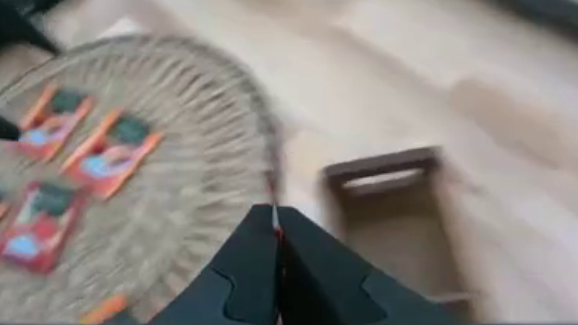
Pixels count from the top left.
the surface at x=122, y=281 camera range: 35.8 centimetres
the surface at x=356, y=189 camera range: 32.9 centimetres
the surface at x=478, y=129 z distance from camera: 37.3 centimetres
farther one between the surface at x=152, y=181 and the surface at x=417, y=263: the surface at x=152, y=181
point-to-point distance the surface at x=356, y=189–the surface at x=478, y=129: 11.0 centimetres
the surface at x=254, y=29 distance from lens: 47.5 centimetres
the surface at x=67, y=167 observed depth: 42.3 centimetres
